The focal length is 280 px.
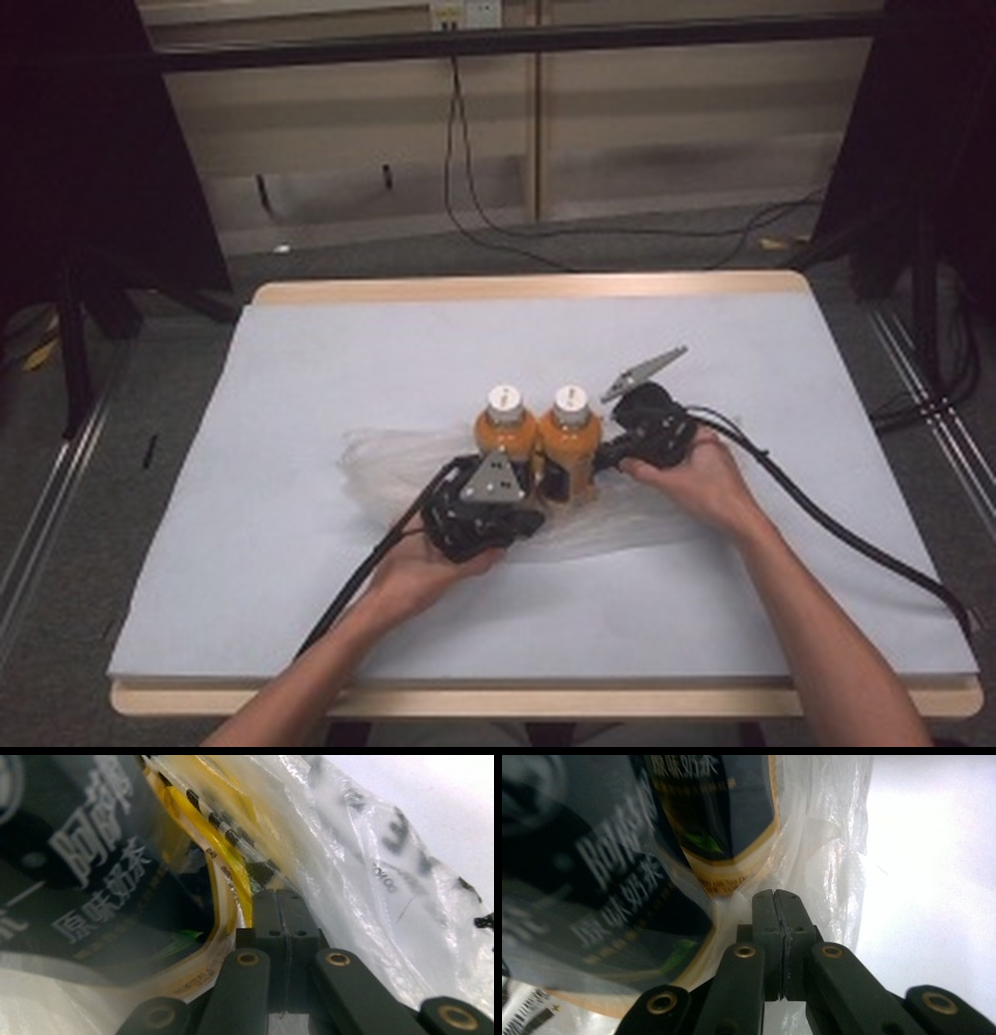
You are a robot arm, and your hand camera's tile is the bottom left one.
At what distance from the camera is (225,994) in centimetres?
5.9

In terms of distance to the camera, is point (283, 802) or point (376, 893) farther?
point (283, 802)

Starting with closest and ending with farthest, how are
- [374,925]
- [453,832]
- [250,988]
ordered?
[250,988] < [374,925] < [453,832]

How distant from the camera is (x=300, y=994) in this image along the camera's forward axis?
79 mm

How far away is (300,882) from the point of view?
104 mm

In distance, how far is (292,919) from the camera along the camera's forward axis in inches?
3.38

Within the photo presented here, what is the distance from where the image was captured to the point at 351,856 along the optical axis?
0.339 feet

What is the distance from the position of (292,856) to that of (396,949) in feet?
0.16

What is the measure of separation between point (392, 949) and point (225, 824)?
0.251 ft

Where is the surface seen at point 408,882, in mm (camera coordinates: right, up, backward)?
(54, 4, -94)

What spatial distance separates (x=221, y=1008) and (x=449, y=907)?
0.08 meters

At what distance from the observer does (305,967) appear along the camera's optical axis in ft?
0.26

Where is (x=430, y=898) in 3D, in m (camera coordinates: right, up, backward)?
(0.060, -0.001, -0.092)

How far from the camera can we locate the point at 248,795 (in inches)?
4.85

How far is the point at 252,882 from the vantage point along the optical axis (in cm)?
10.2

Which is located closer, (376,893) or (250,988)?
(250,988)

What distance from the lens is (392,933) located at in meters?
0.09

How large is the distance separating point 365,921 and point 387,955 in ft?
0.04

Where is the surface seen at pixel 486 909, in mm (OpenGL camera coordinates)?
(91, -5, -105)

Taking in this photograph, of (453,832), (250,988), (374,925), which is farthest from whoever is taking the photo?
(453,832)

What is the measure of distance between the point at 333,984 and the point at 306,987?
0.063ft

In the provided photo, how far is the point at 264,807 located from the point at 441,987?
0.300 ft

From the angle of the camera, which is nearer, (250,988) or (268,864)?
(250,988)
